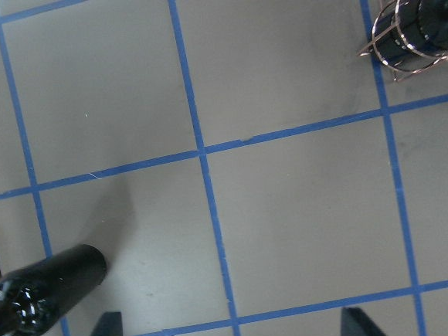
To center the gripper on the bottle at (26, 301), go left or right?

left

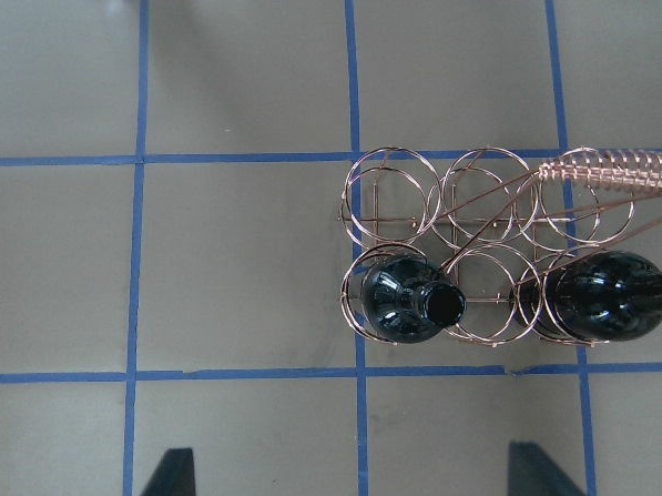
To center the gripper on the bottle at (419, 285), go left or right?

right

